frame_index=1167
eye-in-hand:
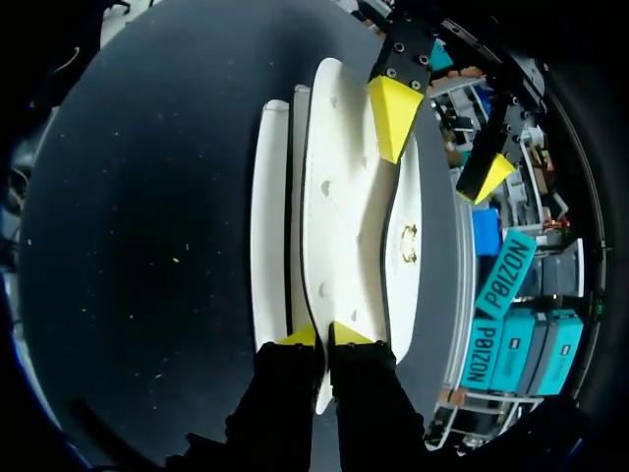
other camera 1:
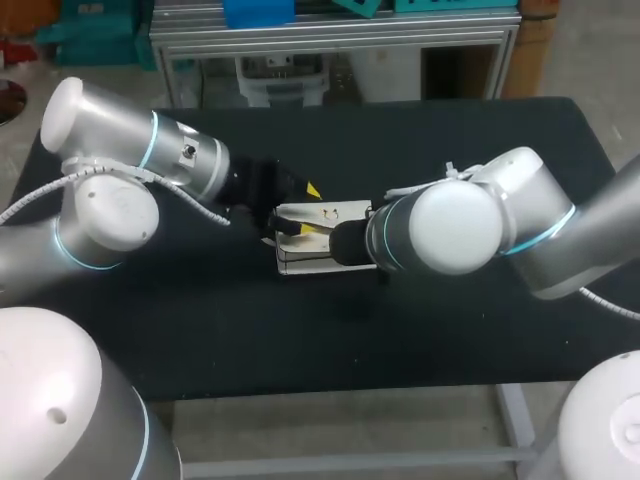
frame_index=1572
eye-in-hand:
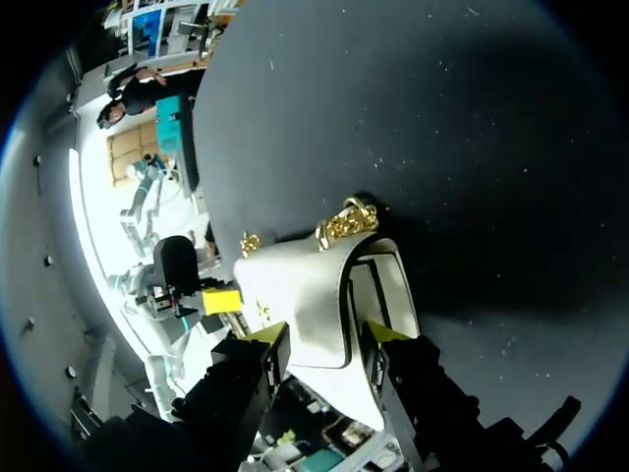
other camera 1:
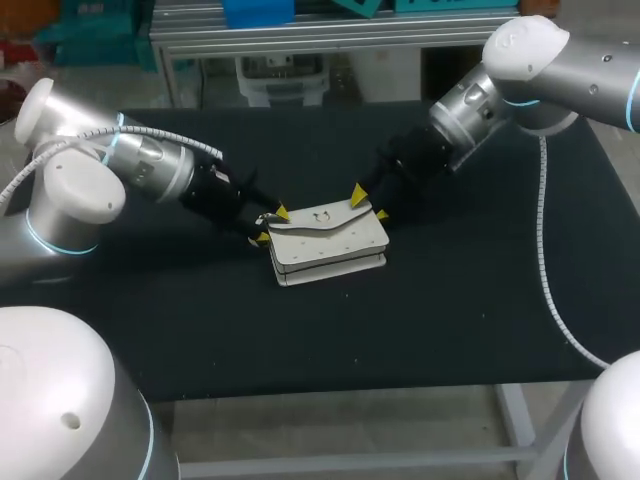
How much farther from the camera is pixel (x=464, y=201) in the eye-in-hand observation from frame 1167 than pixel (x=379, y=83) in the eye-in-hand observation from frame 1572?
64.4 centimetres
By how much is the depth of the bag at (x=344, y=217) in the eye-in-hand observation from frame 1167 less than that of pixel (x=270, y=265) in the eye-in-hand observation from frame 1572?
3.4 centimetres
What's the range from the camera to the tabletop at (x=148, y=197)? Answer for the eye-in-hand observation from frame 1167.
8.7 centimetres
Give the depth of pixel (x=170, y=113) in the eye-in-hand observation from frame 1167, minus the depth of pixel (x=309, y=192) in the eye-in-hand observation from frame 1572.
-7.1 centimetres
